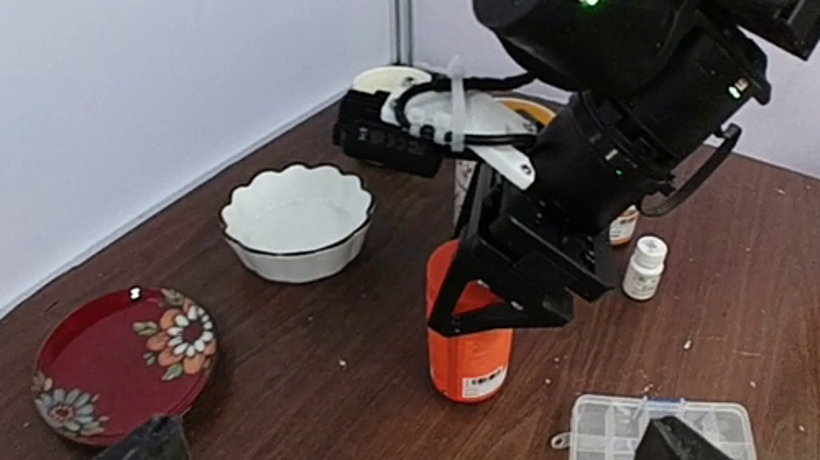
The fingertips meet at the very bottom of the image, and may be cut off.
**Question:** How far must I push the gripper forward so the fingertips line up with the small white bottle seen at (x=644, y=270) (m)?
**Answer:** Approx. 0.290 m.

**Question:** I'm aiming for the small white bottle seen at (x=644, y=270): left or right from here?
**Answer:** Should be right.

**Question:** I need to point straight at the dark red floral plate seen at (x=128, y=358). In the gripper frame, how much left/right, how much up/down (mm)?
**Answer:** Shift 222 mm left and 201 mm down.

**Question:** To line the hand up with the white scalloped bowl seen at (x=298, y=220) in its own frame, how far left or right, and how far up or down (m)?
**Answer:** Shift 0.112 m left and 0.172 m down.

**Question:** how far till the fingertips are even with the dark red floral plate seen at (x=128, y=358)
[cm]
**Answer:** 21.8 cm.

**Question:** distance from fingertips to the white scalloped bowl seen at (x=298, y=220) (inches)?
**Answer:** Close to 17.5 in.

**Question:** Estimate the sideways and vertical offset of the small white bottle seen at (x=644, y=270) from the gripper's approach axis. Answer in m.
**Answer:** You'd move 0.190 m right and 0.161 m down.

